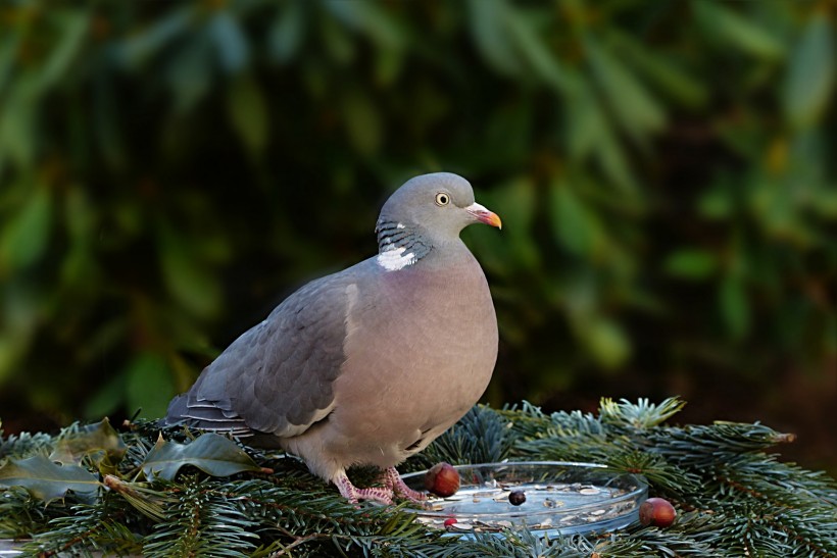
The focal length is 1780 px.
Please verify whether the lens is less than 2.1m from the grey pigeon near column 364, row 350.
Yes
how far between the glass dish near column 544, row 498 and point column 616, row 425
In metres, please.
About 0.20m
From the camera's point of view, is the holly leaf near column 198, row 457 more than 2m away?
No
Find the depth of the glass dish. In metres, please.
About 1.25m
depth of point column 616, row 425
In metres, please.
About 1.43m
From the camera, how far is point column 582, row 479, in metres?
About 1.29m
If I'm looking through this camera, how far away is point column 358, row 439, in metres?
About 1.28m
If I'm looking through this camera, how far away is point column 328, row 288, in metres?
About 1.33m
